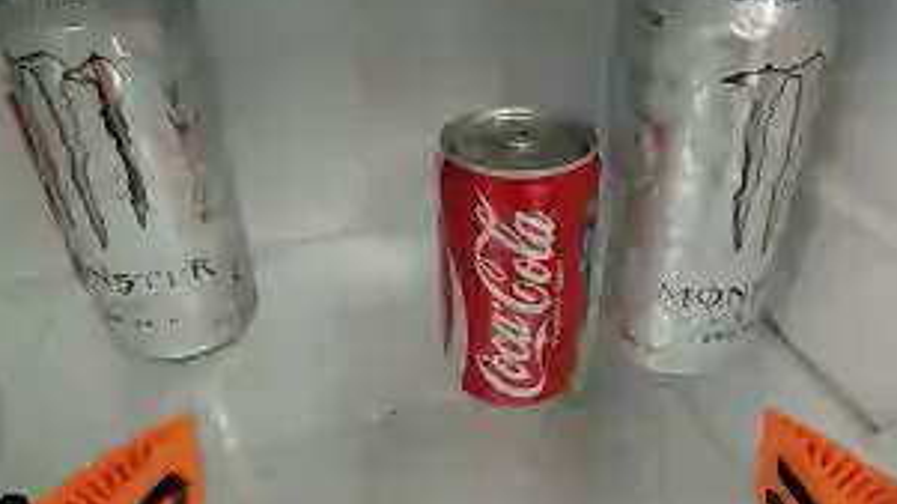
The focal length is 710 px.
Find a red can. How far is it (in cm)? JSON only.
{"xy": [520, 171], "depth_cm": 22.3}
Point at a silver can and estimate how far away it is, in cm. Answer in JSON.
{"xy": [96, 22], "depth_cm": 22.3}
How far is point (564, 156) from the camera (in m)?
0.231
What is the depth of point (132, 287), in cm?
27.4
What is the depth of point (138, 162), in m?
0.249
